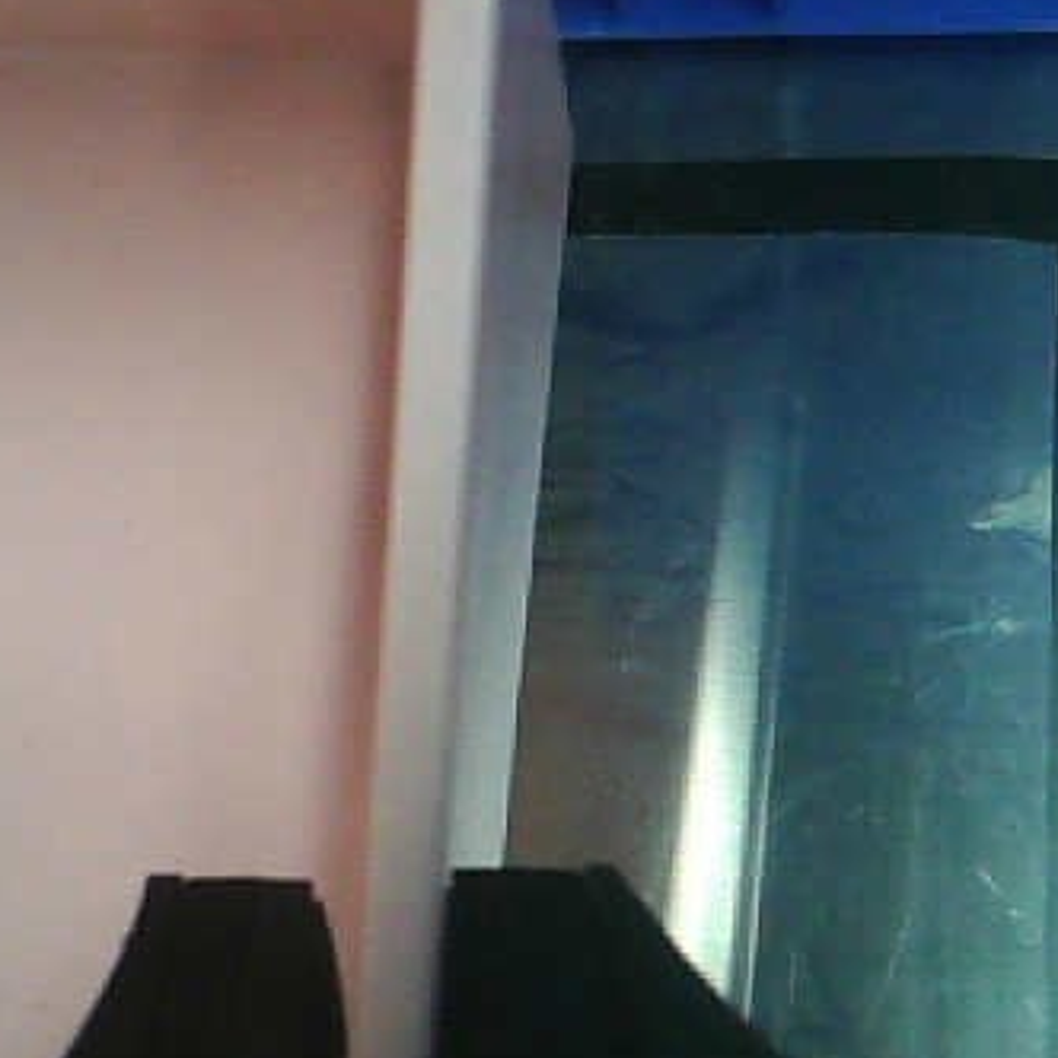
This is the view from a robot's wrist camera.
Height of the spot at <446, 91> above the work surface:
19.5 cm.
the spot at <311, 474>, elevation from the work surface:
10.8 cm.
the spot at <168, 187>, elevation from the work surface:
12.0 cm.
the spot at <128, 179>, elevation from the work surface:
12.1 cm.
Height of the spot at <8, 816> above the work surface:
9.9 cm.
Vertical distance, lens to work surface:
27.6 cm.
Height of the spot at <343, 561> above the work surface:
10.4 cm.
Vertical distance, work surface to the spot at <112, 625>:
10.5 cm.
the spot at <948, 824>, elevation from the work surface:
0.0 cm.
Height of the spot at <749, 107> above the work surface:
0.0 cm.
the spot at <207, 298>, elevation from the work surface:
11.5 cm.
